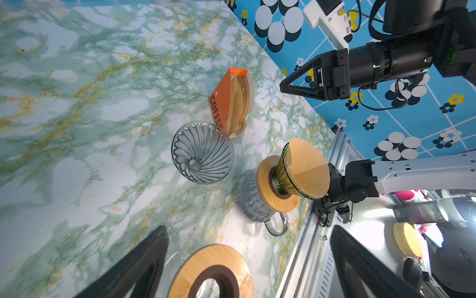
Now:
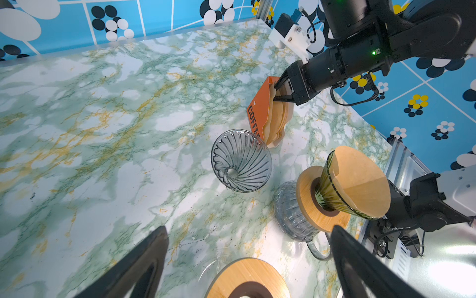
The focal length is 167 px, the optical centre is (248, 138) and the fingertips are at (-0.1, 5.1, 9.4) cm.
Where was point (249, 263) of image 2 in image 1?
[212, 249]
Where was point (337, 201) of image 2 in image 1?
[290, 186]
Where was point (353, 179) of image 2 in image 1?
[303, 166]
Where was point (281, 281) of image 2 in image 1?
[242, 260]
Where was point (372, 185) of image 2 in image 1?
[317, 171]
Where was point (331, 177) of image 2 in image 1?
[285, 166]
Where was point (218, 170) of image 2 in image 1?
[179, 163]
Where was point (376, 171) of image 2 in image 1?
[321, 159]
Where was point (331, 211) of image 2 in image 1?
[285, 195]
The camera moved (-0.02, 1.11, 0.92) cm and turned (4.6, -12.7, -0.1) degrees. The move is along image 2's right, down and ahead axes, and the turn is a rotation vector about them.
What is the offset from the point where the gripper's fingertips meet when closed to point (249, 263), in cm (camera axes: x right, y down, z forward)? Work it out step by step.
Match in image 1: (212, 249)
Lens distortion: small
Corrected for the turn = (212, 249) rotated by (-4.6, 12.7, 0.1) degrees = (248, 266)
Shift in y = 266 − 263 = 3 px, too small to triangulate
Depth ≈ 18.7 cm
Right of the camera ≈ 0.1 cm
Down from the camera ≈ 13.2 cm
From the fingertips = (right, down, depth) − fingertips = (0.1, 13.2, 18.7) − (-0.1, 5.1, 9.4) = (0.2, 8.1, 9.3) cm
Between the fingers? no
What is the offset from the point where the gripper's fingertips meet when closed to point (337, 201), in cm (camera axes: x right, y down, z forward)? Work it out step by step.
Match in image 1: (290, 186)
Lens distortion: small
Corrected for the turn = (290, 186) rotated by (-4.6, 12.7, 0.1) degrees = (334, 206)
Shift in y = 206 − 201 = 5 px, too small to triangulate
Depth ≈ 22.5 cm
Right of the camera ≈ 12.0 cm
Down from the camera ≈ 8.1 cm
From the fingertips = (right, down, depth) − fingertips = (12.0, 8.1, 22.5) − (-0.1, 5.1, 9.4) = (12.1, 3.0, 13.1) cm
Between the fingers? no
